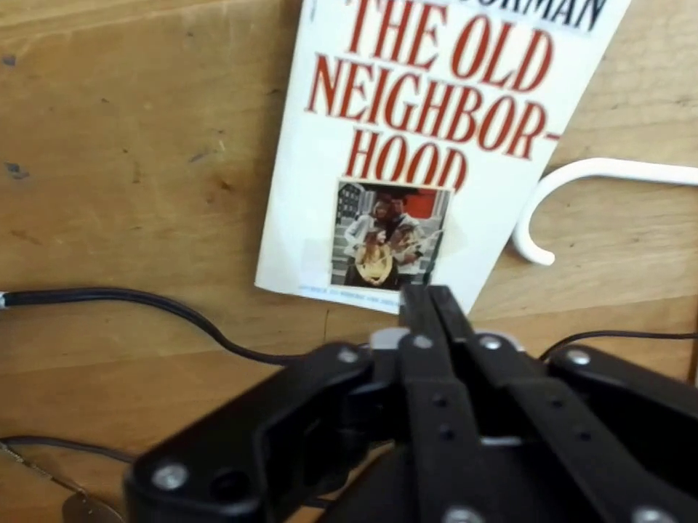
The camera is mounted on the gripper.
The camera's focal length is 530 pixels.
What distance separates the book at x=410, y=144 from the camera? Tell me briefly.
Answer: 0.211 m, roughly.
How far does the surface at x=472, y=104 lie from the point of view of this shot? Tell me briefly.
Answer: It's 0.202 m away.
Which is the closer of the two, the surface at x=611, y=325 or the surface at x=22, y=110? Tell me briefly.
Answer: the surface at x=22, y=110
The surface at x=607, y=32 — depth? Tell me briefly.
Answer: It's 0.188 m away.
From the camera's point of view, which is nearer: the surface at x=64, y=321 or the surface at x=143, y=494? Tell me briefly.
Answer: That's the surface at x=143, y=494.
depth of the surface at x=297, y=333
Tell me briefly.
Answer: That's 0.297 m.
